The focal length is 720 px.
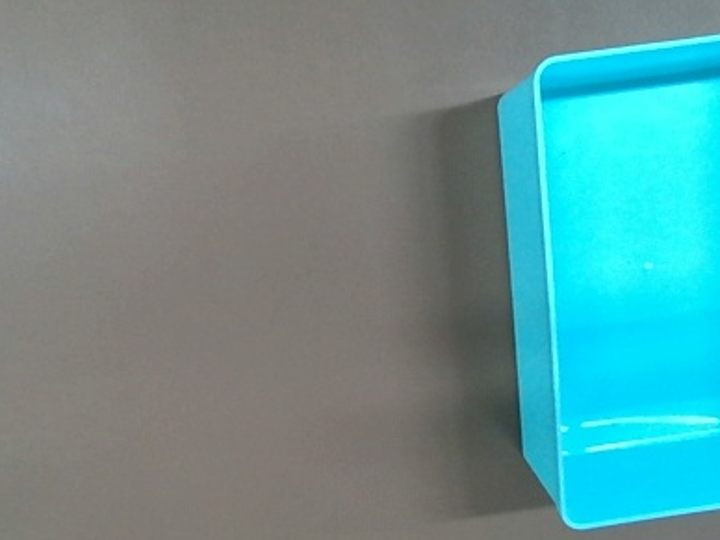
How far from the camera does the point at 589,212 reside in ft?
1.93

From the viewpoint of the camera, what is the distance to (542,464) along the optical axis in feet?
1.77

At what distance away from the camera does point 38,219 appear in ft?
1.73

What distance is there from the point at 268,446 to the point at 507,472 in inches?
7.88

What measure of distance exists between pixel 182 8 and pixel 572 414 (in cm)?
44.0

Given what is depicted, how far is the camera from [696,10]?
588 millimetres

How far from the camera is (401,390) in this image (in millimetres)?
583

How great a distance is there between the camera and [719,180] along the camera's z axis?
0.60 m

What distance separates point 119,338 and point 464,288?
0.904 ft

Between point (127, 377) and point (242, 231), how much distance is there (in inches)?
5.83

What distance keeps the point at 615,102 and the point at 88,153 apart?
401 millimetres

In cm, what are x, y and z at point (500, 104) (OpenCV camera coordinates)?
(10.4, -12.4, 56.6)

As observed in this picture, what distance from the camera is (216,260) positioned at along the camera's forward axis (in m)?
0.55

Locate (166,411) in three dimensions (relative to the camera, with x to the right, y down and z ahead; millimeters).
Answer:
(-155, 113, 557)

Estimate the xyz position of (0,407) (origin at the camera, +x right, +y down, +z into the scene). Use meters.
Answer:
(-0.286, 0.109, 0.538)

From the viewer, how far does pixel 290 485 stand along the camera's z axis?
0.58 m

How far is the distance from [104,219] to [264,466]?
234 mm

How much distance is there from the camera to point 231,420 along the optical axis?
1.854 ft
